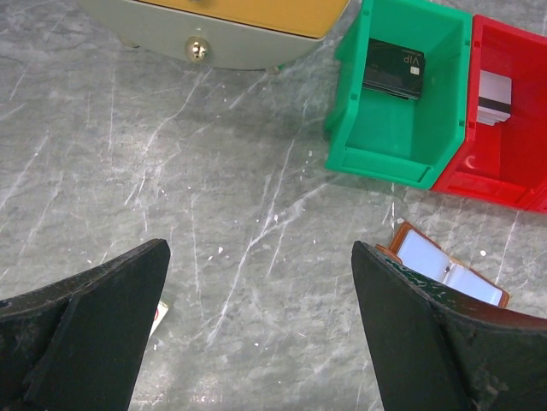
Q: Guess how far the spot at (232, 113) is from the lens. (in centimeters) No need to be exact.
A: 37 cm.
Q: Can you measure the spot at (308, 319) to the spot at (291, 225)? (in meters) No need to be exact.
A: 0.10 m.
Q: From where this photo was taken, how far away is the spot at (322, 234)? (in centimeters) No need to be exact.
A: 37 cm.
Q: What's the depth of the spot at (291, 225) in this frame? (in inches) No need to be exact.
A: 14 in.
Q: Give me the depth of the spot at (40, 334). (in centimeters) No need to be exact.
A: 7 cm.
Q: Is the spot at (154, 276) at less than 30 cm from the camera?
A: Yes.
